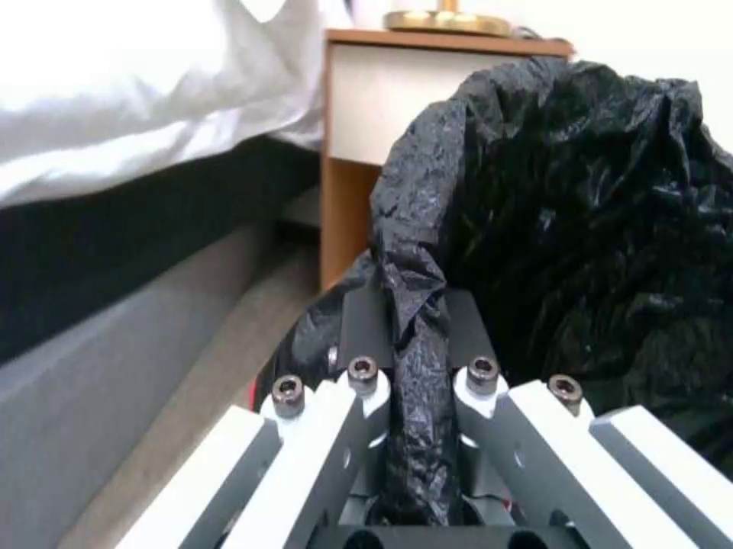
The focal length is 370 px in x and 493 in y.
Of the point at (208, 383) and the point at (524, 237), the one nearer the lens is the point at (524, 237).
The image puts the point at (527, 316) at a depth of 19.5 cm.
Looking at the point at (236, 192) and the point at (561, 270), what sits nearer the lens is the point at (561, 270).
